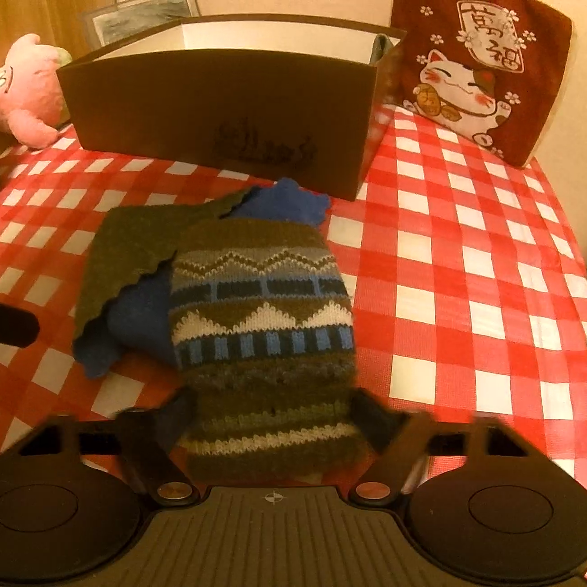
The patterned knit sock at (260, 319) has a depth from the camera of 16.1 cm.
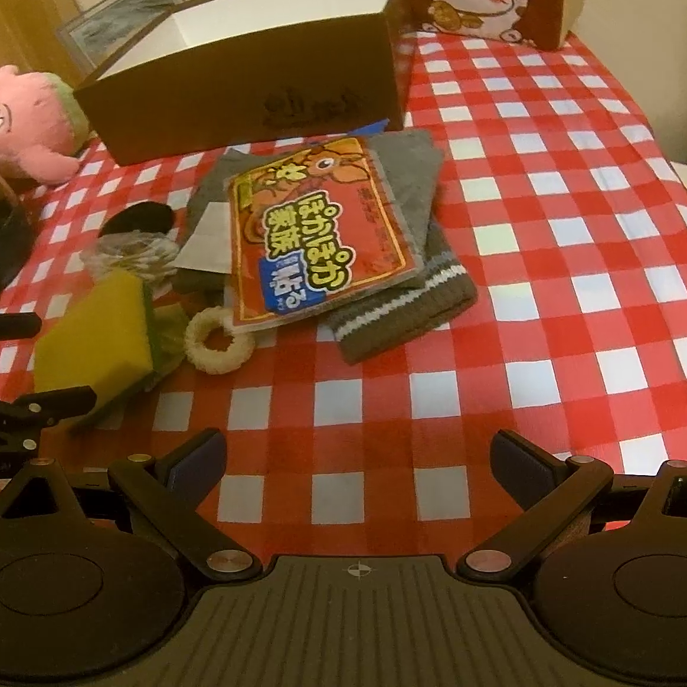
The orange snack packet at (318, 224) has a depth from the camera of 25.8 cm.
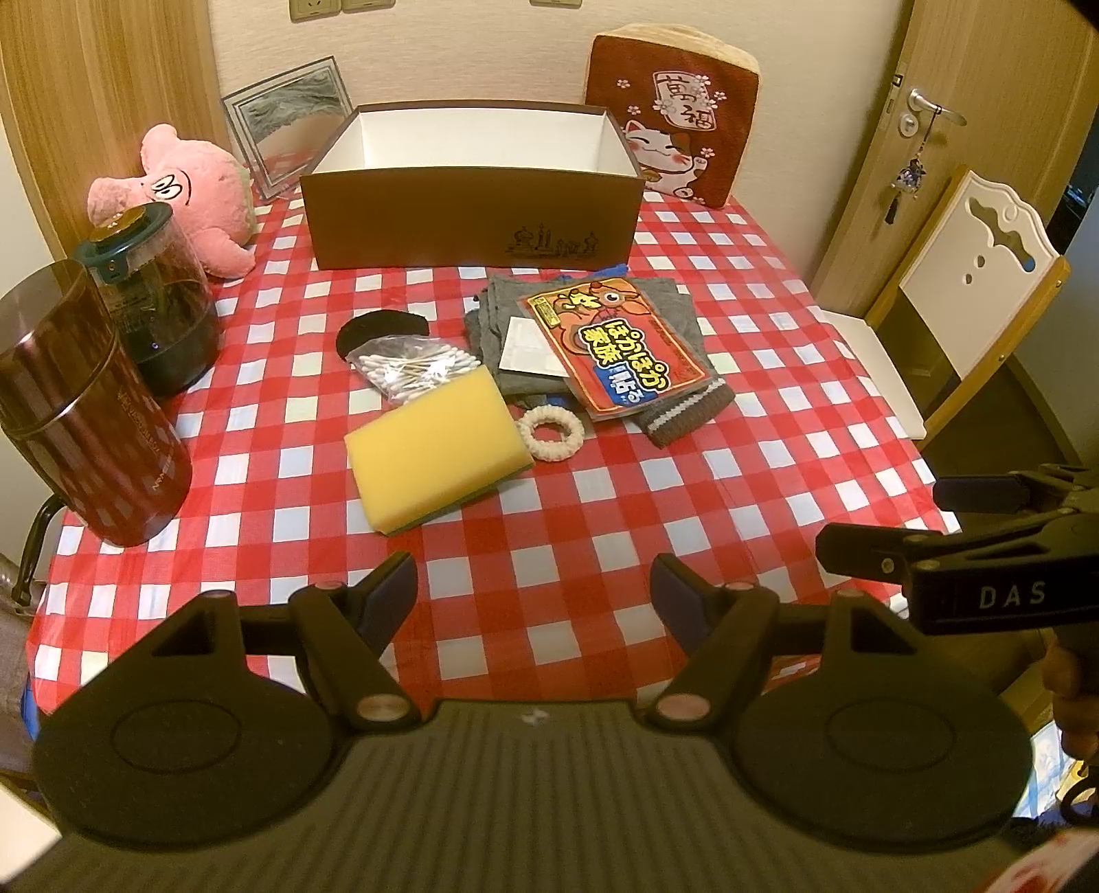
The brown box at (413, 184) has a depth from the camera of 43.6 cm.
